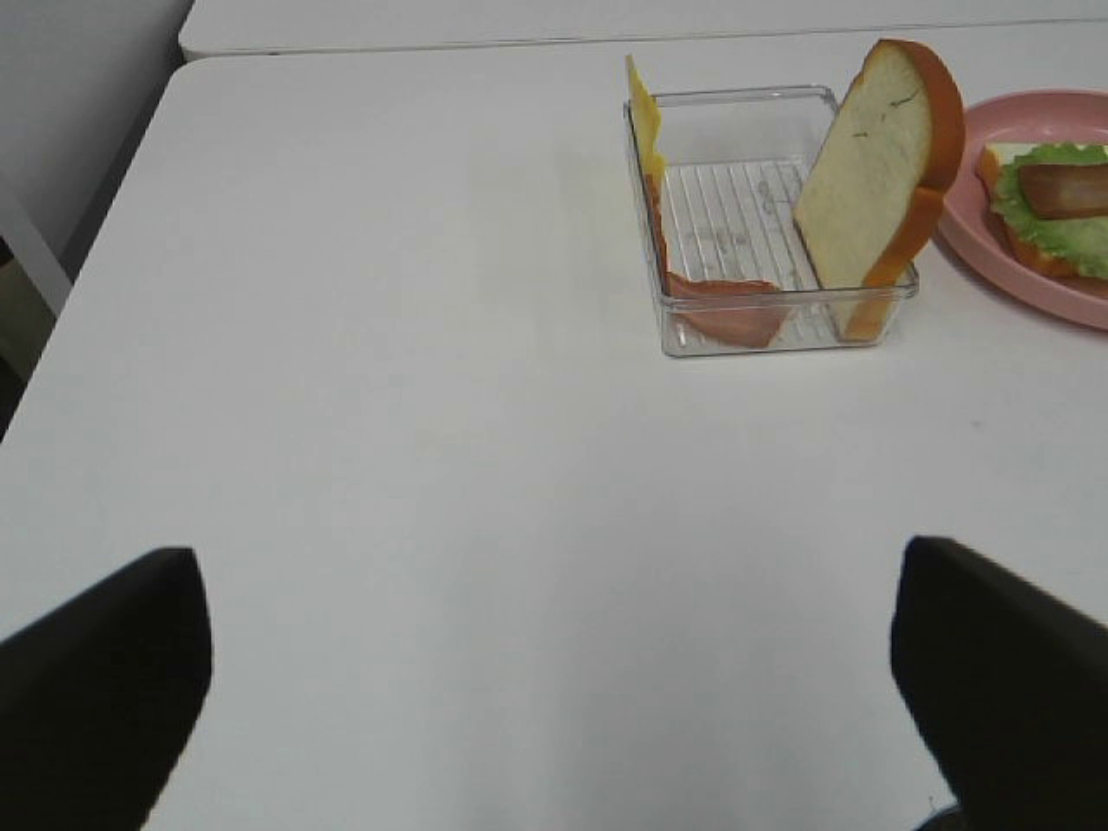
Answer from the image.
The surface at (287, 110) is 0.0cm above the tabletop.
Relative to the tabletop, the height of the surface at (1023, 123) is 1.6cm.
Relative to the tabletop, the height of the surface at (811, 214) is 2.1cm.
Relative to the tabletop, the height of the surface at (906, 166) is 10.1cm.
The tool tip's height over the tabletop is 24.5cm.
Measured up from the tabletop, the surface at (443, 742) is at 0.0cm.
